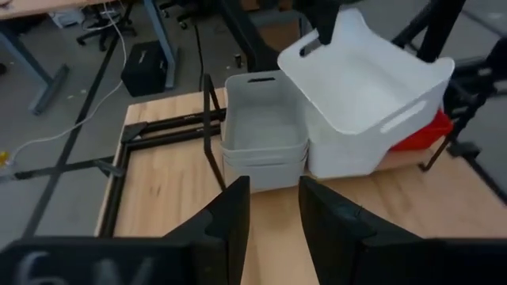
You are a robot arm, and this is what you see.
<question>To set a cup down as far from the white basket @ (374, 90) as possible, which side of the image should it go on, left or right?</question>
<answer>left</answer>
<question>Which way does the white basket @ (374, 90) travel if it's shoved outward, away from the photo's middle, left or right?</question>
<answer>right</answer>
